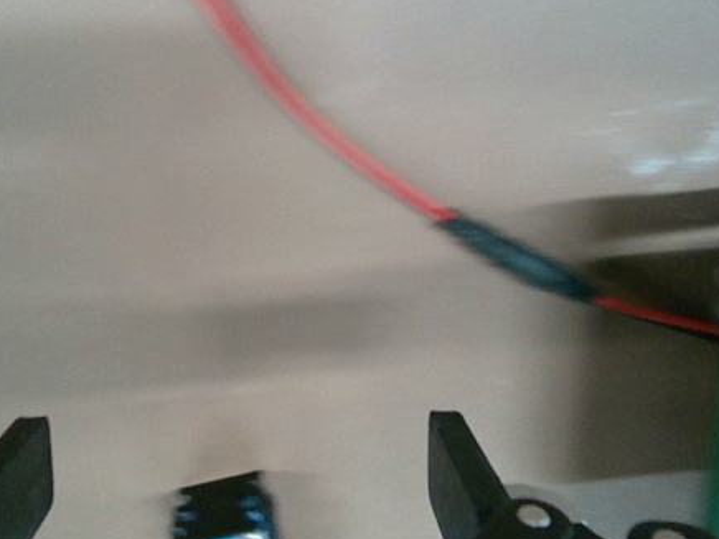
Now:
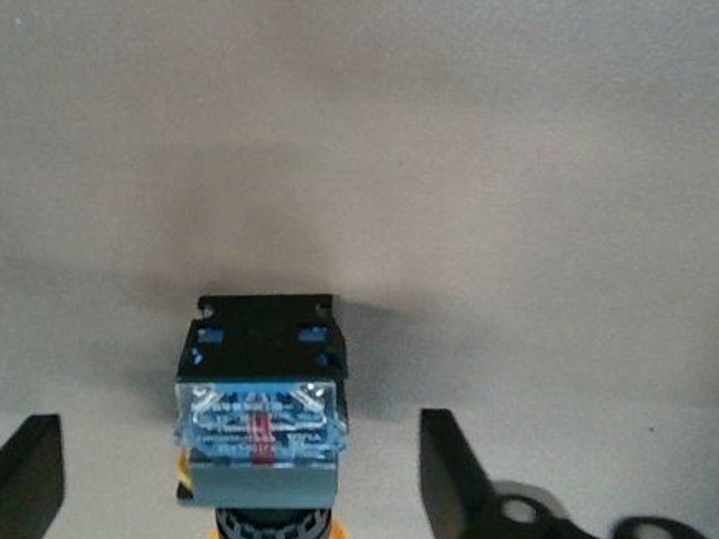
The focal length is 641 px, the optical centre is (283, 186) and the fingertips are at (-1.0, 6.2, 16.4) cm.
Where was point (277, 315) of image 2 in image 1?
[227, 493]
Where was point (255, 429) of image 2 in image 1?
out of view
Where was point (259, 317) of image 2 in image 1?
[217, 497]
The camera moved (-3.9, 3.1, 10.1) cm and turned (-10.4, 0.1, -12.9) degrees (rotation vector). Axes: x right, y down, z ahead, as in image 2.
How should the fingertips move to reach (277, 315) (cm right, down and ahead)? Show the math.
Match in image 1: (227, 493)
Lens distortion: small
Corrected for the turn = (227, 493) rotated by (10.4, -0.1, 12.9) degrees = (179, 342)
Disparity in x = 179 - 277 = -98 px
Pixels from centre = 179 - 283 = -104 px
Depth = (focal length · move right - pixels from centre · move ahead) / disparity = (641 · (-3.9) - (-104) · 10.1) / (-98) = (-2499.9 - (-1050.4)) / (-98) = -1449.5 / (-98) = 14.8 cm
Right of the camera = (x - centre x) · depth / focal length = (277 - 283) · 14.8 / 641 = -0.1 cm
Down from the camera = (y - centre y) · depth / focal length = (315 - 186) · 14.8 / 641 = 3.0 cm
Offset = (right, down, depth) - fingertips = (-0.1, 3.0, 14.8) - (-1.0, 6.2, 16.4) = (0.9, -3.2, -1.6) cm
Is that point where the fingertips would close? no
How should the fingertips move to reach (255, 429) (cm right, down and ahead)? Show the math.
Match in image 1: out of view, so can't triangulate
Depth ≈ 13.3 cm
Right of the camera = (x - centre x) · depth / focal length = (255 - 283) · 13.3 / 641 = -0.6 cm
Down from the camera = (y - centre y) · depth / focal length = (429 - 186) · 13.3 / 641 = 5.0 cm
Offset = (right, down, depth) - fingertips = (-0.6, 5.0, 13.3) - (-1.0, 6.2, 16.4) = (0.4, -1.2, -3.1) cm
Is that point where the fingertips would close? maybe
